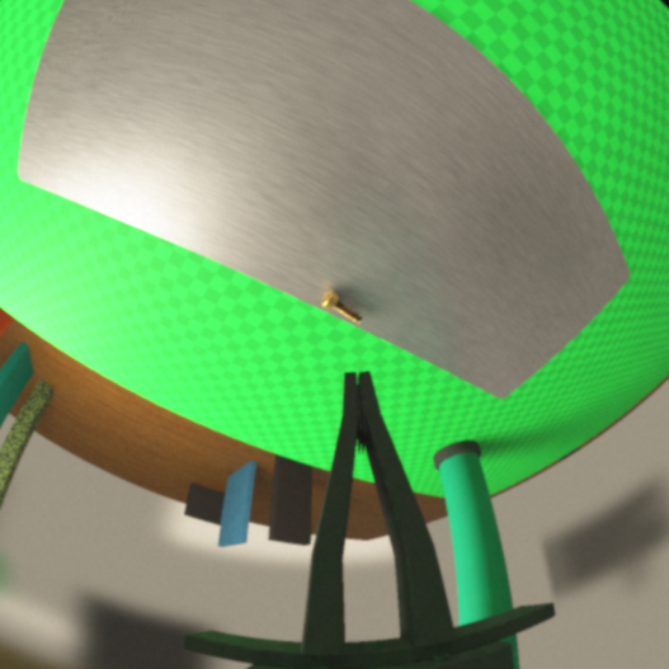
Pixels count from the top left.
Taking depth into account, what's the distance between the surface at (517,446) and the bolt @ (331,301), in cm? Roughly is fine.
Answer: About 52 centimetres apart.
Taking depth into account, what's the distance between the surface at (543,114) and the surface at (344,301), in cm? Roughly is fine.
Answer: About 25 centimetres apart.
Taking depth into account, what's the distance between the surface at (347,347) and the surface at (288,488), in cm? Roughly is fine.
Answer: About 211 centimetres apart.
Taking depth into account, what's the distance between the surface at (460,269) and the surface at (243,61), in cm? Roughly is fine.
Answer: About 24 centimetres apart.
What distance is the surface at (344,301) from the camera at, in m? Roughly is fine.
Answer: I'd say 0.27 metres.
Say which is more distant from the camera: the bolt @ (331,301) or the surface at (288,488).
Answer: The surface at (288,488) is the farther one.
